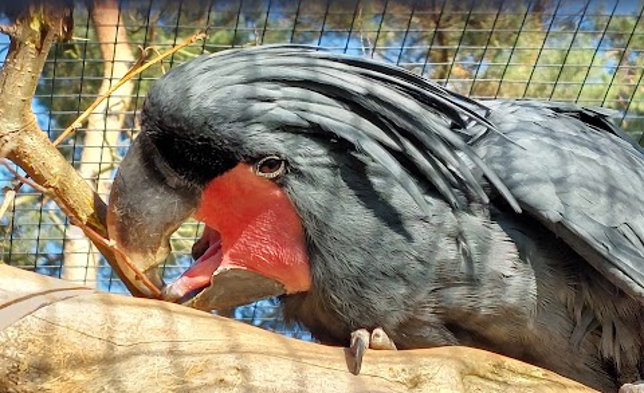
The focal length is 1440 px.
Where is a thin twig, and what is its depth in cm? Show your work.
Pixel: (124, 81)
Endpoints: (54, 141), (203, 31)
Size in the image = √((203 − 54)² + (141 − 31)²) = 185 px
Real size ≈ 10.5 cm
Distance = focal length × real size ÷ size in the image = 1440 × 10.5 ÷ 185 = 81.7 cm
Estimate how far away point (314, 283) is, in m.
0.76
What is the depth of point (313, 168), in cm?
75.2
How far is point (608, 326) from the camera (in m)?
0.77
